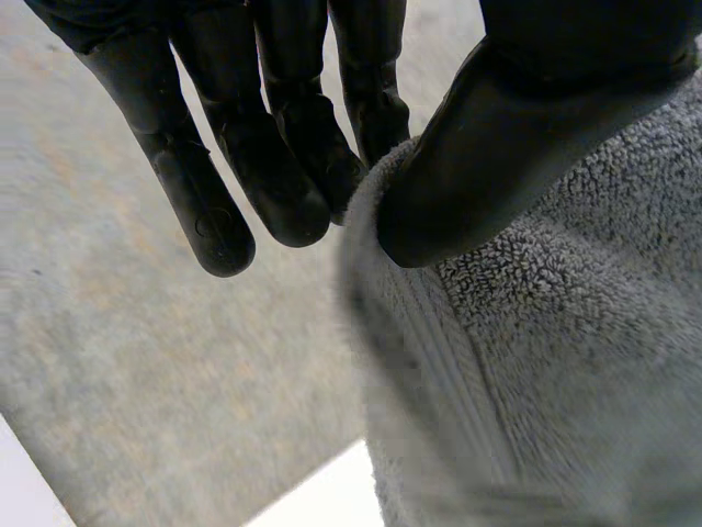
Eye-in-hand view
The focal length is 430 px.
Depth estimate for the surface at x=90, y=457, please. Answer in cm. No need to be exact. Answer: 60
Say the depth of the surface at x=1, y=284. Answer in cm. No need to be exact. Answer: 58
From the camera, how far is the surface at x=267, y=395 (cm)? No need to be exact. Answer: 67
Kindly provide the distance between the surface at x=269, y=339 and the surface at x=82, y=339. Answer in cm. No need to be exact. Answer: 26
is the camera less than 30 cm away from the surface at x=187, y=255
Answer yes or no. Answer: no
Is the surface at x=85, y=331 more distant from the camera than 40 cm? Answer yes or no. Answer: yes
